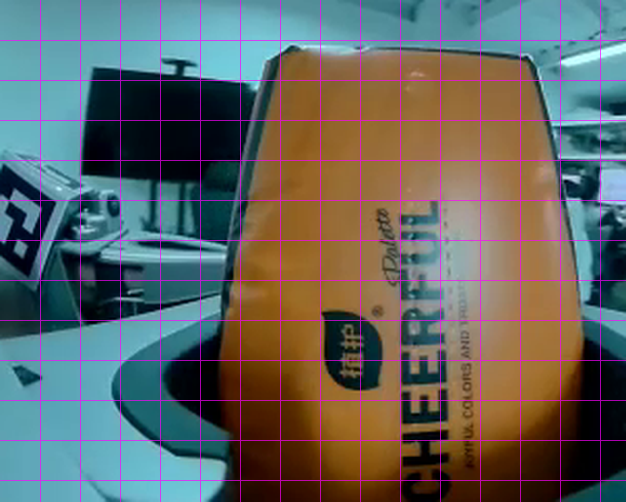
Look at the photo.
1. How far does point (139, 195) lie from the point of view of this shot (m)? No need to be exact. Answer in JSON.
{"answer_m": 3.6}
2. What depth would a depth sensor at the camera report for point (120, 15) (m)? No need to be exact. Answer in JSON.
{"answer_m": 3.1}
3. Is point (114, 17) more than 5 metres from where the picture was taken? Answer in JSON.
{"answer": false}
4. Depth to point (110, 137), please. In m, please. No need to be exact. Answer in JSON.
{"answer_m": 2.9}
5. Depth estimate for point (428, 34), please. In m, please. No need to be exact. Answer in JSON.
{"answer_m": 4.1}
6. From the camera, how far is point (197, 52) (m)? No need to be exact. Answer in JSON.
{"answer_m": 3.5}
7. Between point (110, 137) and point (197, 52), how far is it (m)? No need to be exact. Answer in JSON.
{"answer_m": 1.6}
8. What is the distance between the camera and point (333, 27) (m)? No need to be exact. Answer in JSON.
{"answer_m": 3.9}
